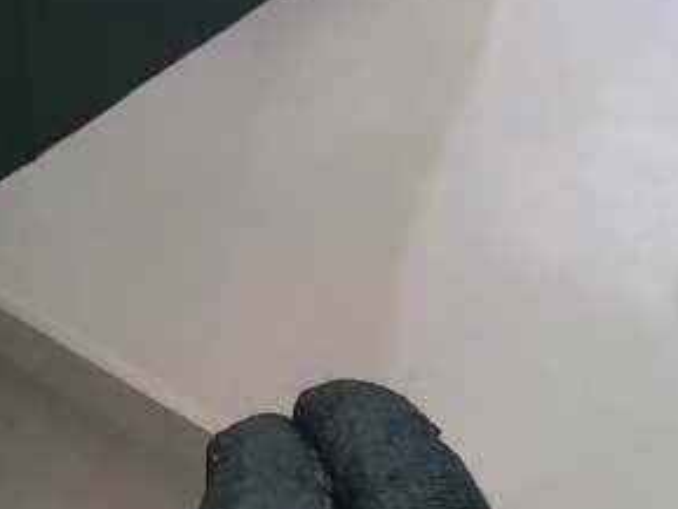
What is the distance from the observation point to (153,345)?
92.9cm

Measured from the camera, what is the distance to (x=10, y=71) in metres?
0.299

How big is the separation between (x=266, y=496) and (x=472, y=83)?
0.630 m

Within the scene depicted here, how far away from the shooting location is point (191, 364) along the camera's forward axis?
920mm

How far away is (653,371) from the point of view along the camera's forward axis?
72.8 centimetres

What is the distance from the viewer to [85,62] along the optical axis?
33.7cm

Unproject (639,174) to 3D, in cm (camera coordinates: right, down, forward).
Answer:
(19.8, -5.2, 66.5)

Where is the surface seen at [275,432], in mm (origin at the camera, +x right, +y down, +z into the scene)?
(-6, 16, 86)

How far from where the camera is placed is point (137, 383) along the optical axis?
961 mm

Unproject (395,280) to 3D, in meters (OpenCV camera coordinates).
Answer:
(0.044, 0.022, 0.784)

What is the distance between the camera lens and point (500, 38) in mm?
658

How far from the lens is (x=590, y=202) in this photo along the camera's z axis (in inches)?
27.13

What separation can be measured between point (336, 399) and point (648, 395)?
69.7 centimetres

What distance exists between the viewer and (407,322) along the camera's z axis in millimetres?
800
